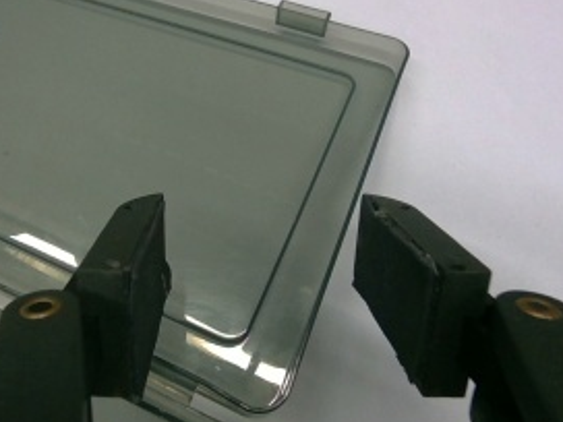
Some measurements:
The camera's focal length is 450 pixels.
[request] Is it point (x=537, y=290) or point (x=276, y=11) that's farther from the camera? Format: JSON
[reply] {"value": "point (x=276, y=11)"}
[request] By how much does the camera's distance to point (x=30, y=73) exceed its distance to point (x=15, y=230)? Report lengths in cm. Format: JSON
[reply] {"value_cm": 2.8}
[request] How far from the camera would you say point (x=481, y=65) is? Report lengths in cm. Format: JSON
[reply] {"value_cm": 17.7}
[request] Straight-line distance, point (x=537, y=290) to point (x=481, y=65)? Report lengths in cm. Format: JSON
[reply] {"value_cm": 8.5}
[request] Say the depth of point (x=203, y=195). Report lengths in cm. Format: JSON
[reply] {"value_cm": 14.9}
